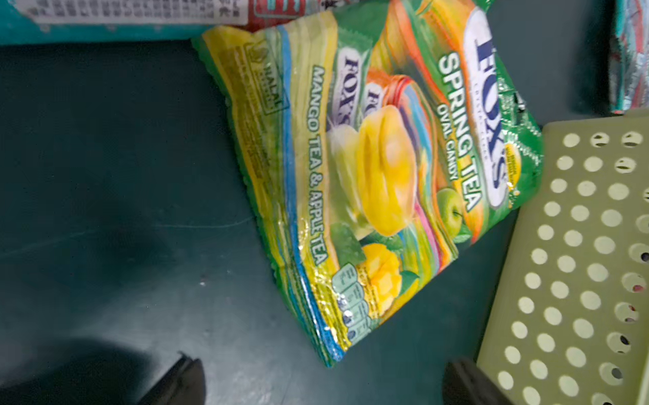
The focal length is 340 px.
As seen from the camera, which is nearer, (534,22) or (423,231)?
(423,231)

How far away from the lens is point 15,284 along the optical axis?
0.324 feet

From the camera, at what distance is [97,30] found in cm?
9.0

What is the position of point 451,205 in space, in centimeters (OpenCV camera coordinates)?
(6.1, 0.1, 16.5)

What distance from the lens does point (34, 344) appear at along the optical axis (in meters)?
0.10

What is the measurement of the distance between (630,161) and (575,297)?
2.97 inches

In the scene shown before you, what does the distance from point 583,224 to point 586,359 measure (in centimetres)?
6.7

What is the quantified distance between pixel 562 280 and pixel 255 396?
17.5 centimetres

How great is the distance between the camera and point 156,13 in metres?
0.09

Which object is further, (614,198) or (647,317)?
(614,198)

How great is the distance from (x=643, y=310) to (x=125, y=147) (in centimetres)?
23.2

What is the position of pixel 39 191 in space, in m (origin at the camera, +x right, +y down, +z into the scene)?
(-0.082, -0.003, 0.098)

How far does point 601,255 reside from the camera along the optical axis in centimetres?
18.4

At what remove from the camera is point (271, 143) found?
0.11 m

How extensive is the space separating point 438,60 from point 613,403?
17.2 centimetres

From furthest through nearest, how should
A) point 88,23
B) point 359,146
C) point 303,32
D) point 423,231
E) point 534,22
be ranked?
1. point 534,22
2. point 423,231
3. point 359,146
4. point 303,32
5. point 88,23

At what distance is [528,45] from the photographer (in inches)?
8.34

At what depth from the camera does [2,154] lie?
9.3cm

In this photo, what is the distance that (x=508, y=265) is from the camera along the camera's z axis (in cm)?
22.4

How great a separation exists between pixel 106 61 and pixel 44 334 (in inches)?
3.11

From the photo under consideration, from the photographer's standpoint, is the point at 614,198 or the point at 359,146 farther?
the point at 614,198

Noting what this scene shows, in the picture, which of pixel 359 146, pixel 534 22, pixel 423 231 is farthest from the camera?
pixel 534 22

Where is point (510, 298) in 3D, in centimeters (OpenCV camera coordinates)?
(11.7, 5.6, 21.8)
